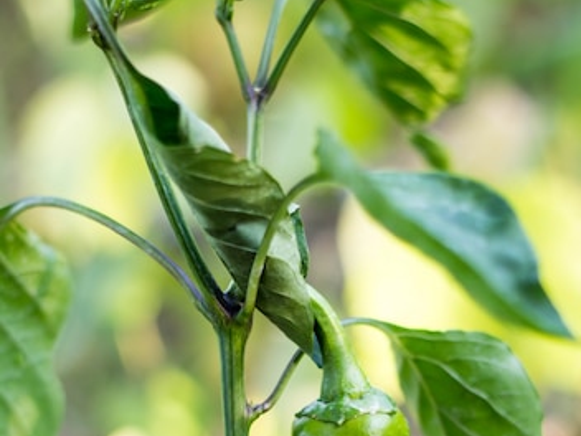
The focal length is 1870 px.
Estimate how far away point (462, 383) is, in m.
0.504
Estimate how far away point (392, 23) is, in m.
0.564
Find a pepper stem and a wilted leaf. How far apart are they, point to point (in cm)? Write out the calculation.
Pepper stem: pixel (335, 355), depth ≈ 47.8 cm
Wilted leaf: pixel (230, 205), depth ≈ 41.6 cm
Gap in the image plane ≈ 3.7 cm
Depth gap = 47.8 − 41.6 = 6.2 cm
Distance = √(gap in the image plane² + depth gap²) = √(3.7² + 6.2²) = 7.2 cm
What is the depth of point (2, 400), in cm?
48.0
